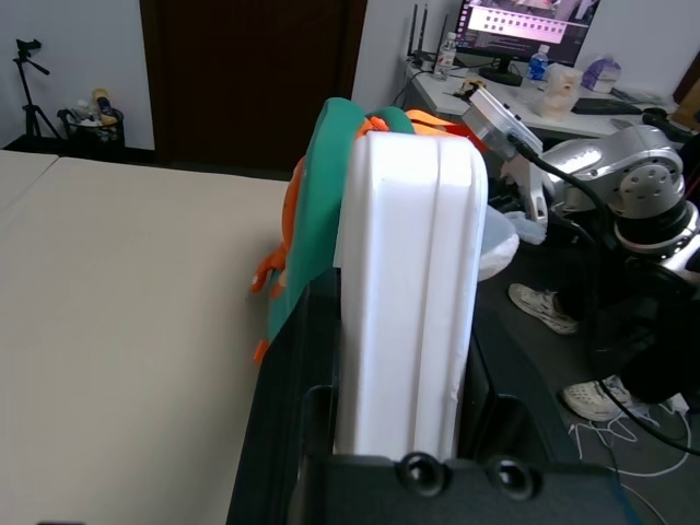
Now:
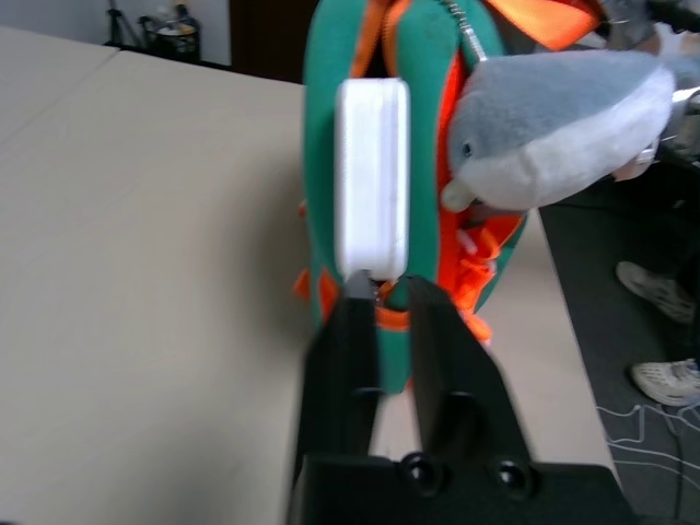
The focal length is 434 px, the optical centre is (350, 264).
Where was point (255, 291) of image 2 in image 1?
[218, 366]
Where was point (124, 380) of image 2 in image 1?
[104, 465]
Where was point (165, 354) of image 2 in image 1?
[142, 436]
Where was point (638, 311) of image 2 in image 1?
[558, 338]
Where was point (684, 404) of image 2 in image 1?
[609, 418]
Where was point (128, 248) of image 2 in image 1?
[92, 342]
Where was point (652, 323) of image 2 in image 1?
[572, 347]
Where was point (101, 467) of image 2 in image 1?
out of view
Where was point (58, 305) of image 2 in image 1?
[28, 405]
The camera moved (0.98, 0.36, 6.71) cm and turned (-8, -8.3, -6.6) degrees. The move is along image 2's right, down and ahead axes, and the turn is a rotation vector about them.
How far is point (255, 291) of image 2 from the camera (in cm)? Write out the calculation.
Match in image 1: (218, 366)
Lens distortion: small
With the camera's turn undone = (218, 366) rotated by (8, 8.3, 6.6) degrees = (279, 290)
Parallax in x = 279 − 255 = 24 px
Pixels from centre = 279 − 350 = -71 px
Depth = (focal length × move right − pixels from centre × move ahead) ÷ parallax = (434 × 0.98 − (-71) × 6.71) ÷ 24 = (425.32 − (-476.41)) ÷ 24 = 901.73 ÷ 24 = 37.6 cm
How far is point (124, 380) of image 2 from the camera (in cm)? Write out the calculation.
Match in image 1: (104, 465)
Lens distortion: small
With the camera's turn undone = (104, 465) rotated by (8, 8.3, 6.6) degrees = (175, 362)
Parallax in x = 175 − 124 = 51 px
Pixels from centre = 175 − 350 = -175 px
Depth = (focal length × move right − pixels from centre × move ahead) ÷ parallax = (434 × 0.98 − (-175) × 6.71) ÷ 51 = (425.32 − (-1174.25)) ÷ 51 = 1599.57 ÷ 51 = 31.4 cm
